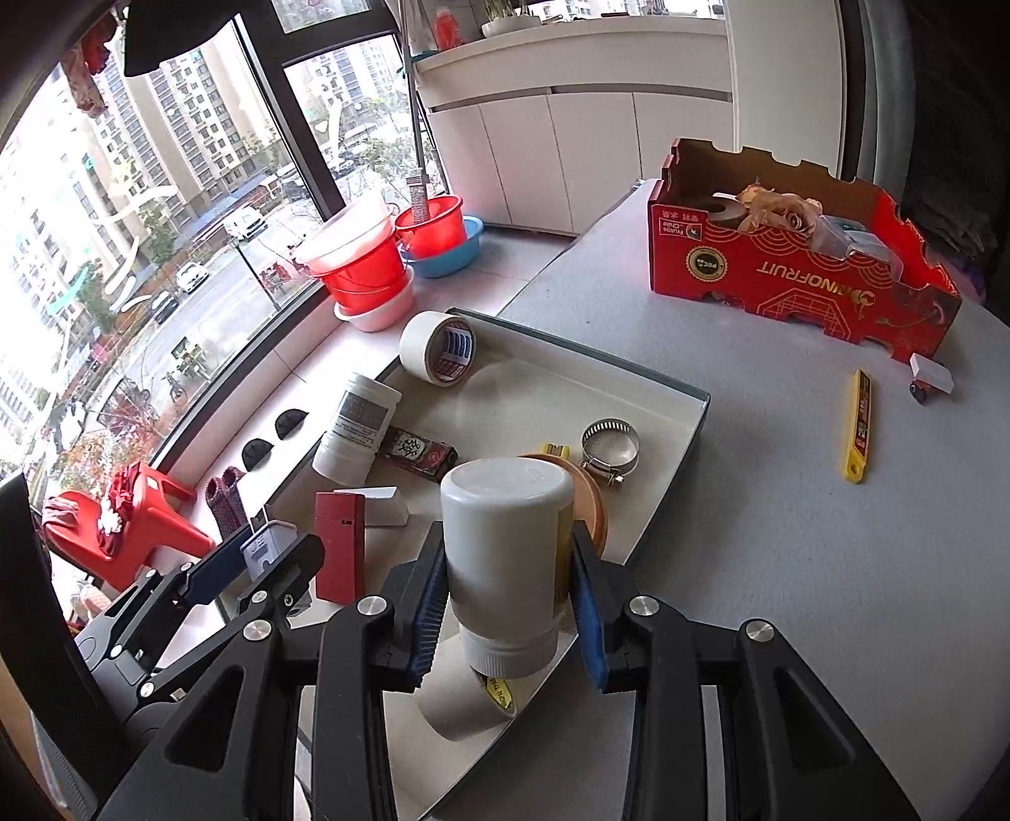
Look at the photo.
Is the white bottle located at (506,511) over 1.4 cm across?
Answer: Yes
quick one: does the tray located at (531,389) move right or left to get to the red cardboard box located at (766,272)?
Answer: right
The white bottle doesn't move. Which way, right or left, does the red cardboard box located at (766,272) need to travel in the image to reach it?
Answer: left
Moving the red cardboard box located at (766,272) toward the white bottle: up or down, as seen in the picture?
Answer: down
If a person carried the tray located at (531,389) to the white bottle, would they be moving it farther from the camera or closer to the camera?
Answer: closer
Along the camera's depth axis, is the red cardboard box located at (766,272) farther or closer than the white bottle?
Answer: farther
